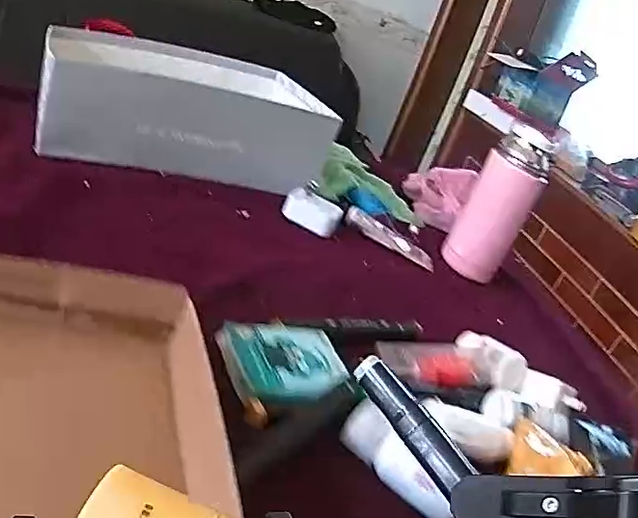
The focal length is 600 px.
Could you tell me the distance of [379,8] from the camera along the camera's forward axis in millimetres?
1856

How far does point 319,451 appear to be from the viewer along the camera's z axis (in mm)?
309

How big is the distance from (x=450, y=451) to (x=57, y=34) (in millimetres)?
553

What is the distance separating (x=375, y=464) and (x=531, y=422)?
0.14 metres

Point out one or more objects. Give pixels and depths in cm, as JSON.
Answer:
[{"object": "maroon cloth", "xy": [46, 195], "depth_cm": 42.0}, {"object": "cardboard tray", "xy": [201, 388], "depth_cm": 26.6}]

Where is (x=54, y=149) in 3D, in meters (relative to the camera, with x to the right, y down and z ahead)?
(-0.225, -0.104, 0.481)

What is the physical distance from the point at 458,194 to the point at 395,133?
118.2 cm

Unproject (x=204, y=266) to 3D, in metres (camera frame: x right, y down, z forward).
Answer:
(-0.082, 0.005, 0.421)

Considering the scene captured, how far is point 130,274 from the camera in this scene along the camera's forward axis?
37.6 cm

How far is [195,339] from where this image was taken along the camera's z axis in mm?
290

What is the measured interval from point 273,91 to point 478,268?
30.2 cm

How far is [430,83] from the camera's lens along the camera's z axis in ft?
5.82

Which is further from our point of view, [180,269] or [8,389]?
[180,269]

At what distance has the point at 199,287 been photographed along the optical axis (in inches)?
15.57

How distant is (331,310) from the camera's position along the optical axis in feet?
1.48

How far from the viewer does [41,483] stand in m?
0.21

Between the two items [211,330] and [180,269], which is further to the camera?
[180,269]

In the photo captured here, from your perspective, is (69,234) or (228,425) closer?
(228,425)
